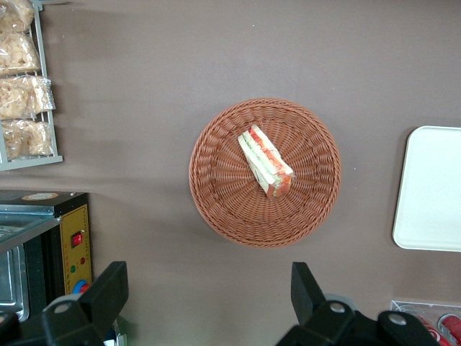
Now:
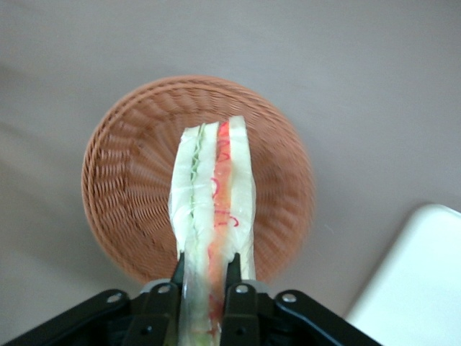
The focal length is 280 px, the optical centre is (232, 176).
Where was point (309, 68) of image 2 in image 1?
[304, 74]
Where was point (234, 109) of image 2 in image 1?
[268, 113]
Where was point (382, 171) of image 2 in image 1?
[374, 119]
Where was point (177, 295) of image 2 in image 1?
on the gripper
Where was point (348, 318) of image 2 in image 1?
[393, 228]
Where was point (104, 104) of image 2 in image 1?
[184, 142]
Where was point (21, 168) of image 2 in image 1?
[141, 203]
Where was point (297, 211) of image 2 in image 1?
[331, 162]
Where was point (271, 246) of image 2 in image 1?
[323, 192]
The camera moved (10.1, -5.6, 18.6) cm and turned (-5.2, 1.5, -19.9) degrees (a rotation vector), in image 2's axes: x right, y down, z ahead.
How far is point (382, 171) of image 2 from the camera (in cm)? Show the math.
Same point in image 1: (374, 119)
Lens distortion: small
Without the rotation = (374, 119) rotated by (5.2, -1.5, 19.9) degrees = (382, 145)
Disparity in y = 145 - 171 = -26 px
Pixels from centre = 145 - 176 = -31 px
Depth = (focal length * move down - pixels from centre * move ahead) / disparity = (280 * (-5.6) - (-31) * 18.6) / (-26) = (-1568 - (-576.6)) / (-26) = -991.4 / (-26) = 38.1 cm
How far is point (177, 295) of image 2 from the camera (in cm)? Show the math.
Same point in image 1: it moves with the camera, so can't triangulate
Depth by eye ≈ 11.4 cm
